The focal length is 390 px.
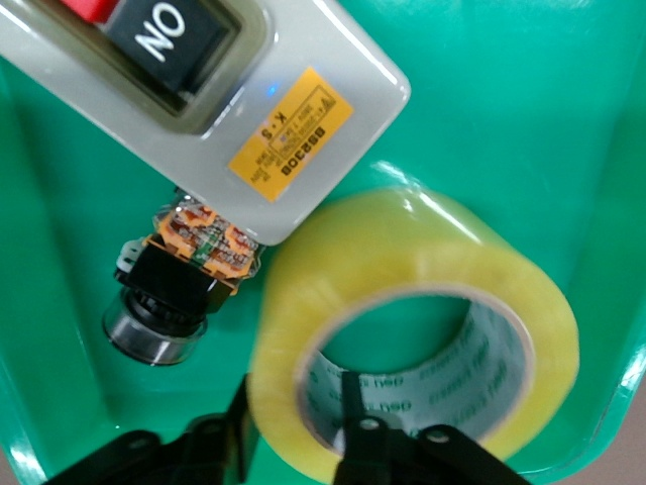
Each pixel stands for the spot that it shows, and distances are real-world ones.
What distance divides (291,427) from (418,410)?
62 mm

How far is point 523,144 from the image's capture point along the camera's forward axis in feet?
0.463

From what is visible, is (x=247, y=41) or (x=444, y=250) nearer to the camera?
(x=247, y=41)

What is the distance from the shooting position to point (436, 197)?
5.69 inches

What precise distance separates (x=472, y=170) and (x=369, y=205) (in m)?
0.044

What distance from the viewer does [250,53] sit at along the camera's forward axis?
8.0cm

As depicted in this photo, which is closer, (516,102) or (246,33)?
(246,33)

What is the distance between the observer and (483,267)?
104mm

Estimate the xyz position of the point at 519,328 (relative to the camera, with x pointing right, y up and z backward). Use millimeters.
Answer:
(58, -25, -117)

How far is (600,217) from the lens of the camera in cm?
15.3

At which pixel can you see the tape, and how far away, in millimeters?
(404, 253), 100 millimeters

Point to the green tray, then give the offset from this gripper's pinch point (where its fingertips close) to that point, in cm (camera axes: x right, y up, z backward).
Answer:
(565, 100), offset (9.4, 11.3, 2.9)

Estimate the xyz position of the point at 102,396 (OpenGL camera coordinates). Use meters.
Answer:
(-0.103, -0.069, -0.178)

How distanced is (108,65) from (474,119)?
0.113 metres

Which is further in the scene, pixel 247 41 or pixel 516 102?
pixel 516 102

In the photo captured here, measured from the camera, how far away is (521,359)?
0.414 feet

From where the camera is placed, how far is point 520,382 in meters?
0.129

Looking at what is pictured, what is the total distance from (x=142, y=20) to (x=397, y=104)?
5.5cm

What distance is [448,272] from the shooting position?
0.338 ft

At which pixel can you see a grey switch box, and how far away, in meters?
(202,100), 0.082 meters
